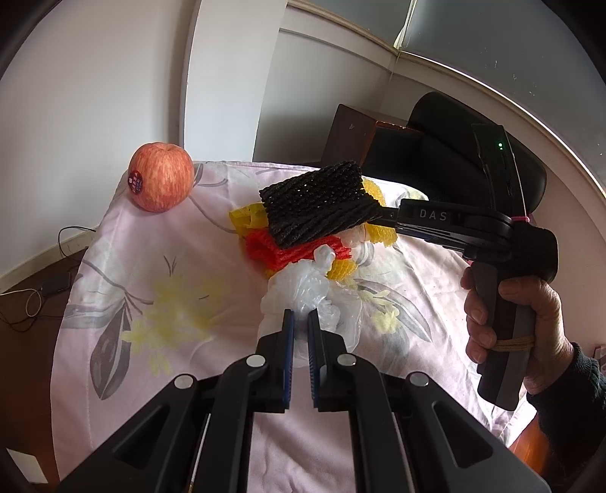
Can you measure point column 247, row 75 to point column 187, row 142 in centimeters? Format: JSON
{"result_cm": 29.1}
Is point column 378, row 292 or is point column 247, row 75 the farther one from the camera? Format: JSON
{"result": "point column 247, row 75"}
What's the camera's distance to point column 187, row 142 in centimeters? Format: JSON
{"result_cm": 62.7}
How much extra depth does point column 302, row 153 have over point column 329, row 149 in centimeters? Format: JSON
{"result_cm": 43.2}
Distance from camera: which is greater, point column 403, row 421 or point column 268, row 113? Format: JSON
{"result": "point column 268, row 113"}
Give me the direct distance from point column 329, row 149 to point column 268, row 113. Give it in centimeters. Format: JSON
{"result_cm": 39.2}
